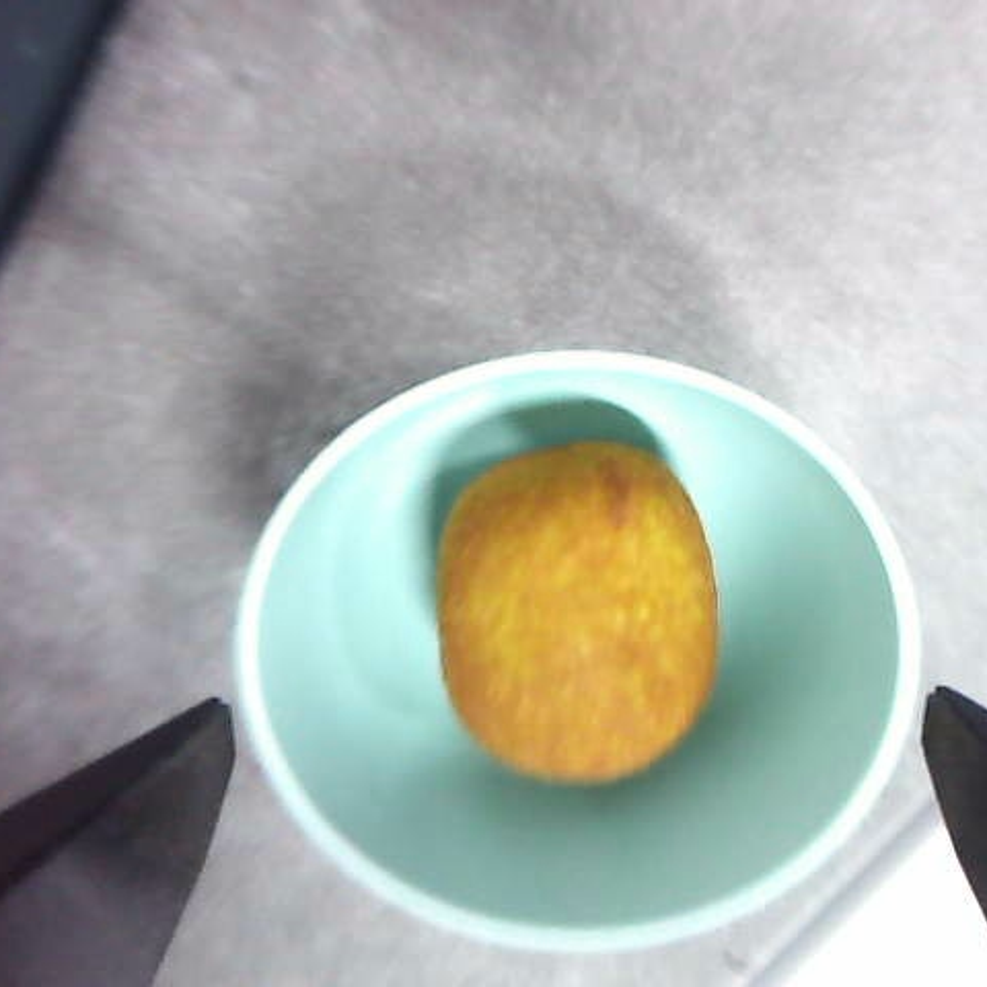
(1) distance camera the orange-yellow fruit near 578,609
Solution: 176mm
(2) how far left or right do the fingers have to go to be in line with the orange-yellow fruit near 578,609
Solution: Left: 2mm
